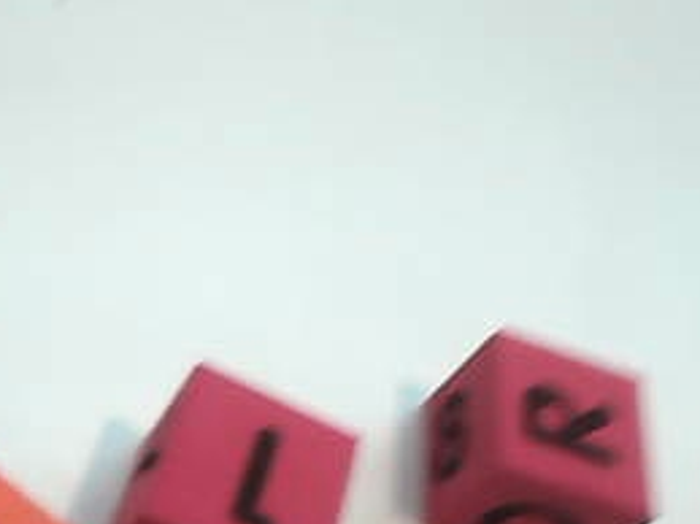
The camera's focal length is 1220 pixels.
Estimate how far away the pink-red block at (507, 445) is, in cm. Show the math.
Real size ~ 7.3 cm
Edge pixels: (425, 416), (646, 494)
Apparent size = sqrt((646 - 425)**2 + (494 - 416)**2) = 234 px
Depth = focal length * real size / apparent size = 1220 * 7.3 / 234 = 38.1 cm
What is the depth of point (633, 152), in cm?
54.0
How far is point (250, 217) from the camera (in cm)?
44.3
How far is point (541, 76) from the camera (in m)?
0.552
